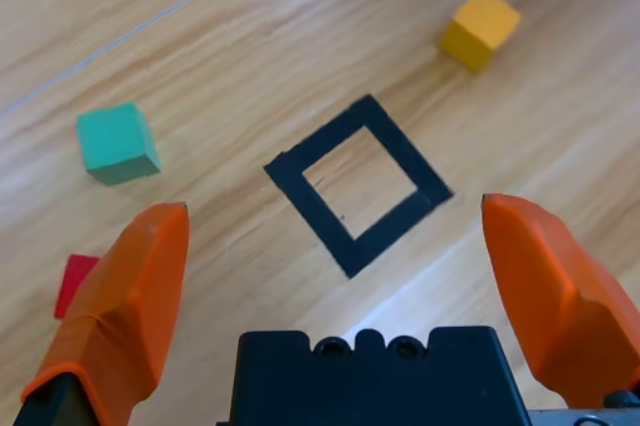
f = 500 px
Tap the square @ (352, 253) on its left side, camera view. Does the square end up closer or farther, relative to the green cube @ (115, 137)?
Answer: Farther.
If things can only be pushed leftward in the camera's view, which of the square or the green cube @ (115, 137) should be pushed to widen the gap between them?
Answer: The green cube.
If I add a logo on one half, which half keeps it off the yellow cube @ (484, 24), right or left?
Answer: Left.
